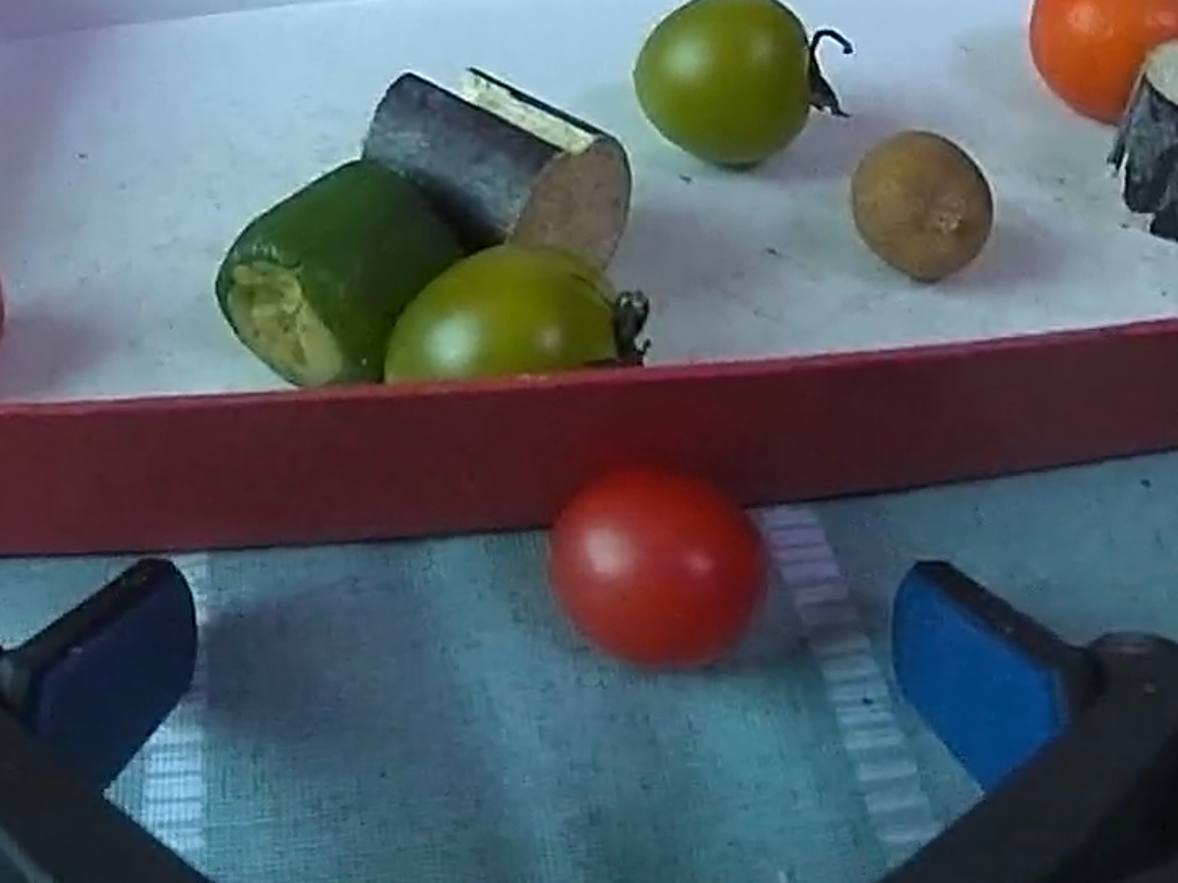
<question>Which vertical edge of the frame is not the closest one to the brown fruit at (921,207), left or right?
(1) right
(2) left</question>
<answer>2</answer>
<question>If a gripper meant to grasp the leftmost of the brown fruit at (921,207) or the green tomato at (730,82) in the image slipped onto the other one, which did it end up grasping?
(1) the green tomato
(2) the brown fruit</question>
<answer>2</answer>
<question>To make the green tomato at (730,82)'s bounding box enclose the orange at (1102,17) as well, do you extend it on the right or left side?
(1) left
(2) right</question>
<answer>2</answer>
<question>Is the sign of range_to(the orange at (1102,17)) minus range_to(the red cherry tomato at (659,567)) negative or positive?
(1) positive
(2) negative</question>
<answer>1</answer>
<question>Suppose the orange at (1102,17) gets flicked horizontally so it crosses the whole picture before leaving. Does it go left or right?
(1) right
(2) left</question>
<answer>2</answer>
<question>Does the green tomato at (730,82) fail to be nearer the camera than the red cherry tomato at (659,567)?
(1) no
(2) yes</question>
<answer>2</answer>
